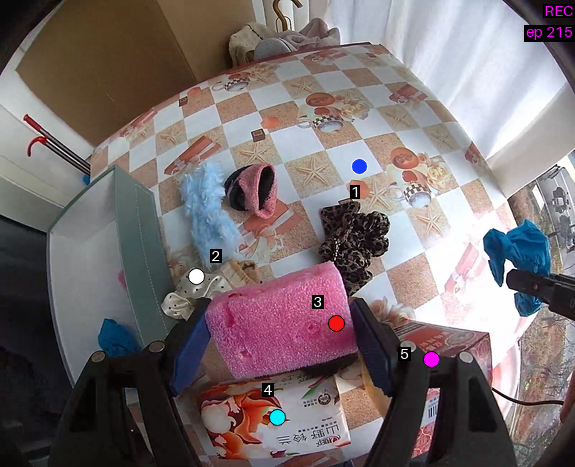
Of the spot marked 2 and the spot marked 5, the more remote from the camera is the spot marked 2.
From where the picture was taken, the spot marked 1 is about 28.5 centimetres away.
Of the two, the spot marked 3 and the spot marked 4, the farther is the spot marked 4.
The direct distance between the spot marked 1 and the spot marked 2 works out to 25.7 centimetres.
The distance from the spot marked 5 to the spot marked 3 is 4.8 centimetres.
